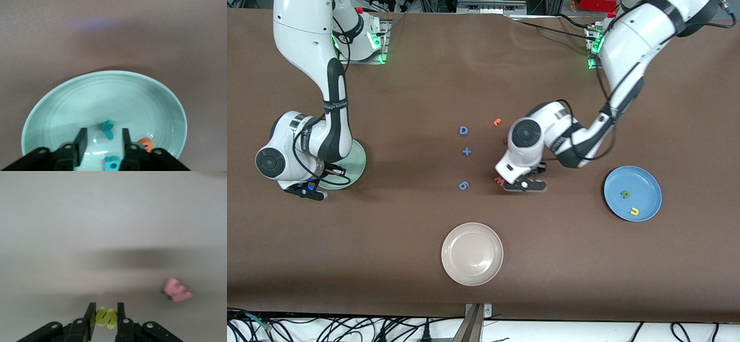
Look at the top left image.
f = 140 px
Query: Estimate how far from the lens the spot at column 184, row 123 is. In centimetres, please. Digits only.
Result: 16.7
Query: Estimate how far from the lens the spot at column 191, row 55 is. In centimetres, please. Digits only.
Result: 16.2
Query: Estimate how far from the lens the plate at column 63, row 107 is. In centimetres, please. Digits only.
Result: 16.2
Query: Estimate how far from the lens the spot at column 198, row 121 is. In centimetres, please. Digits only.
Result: 20.1
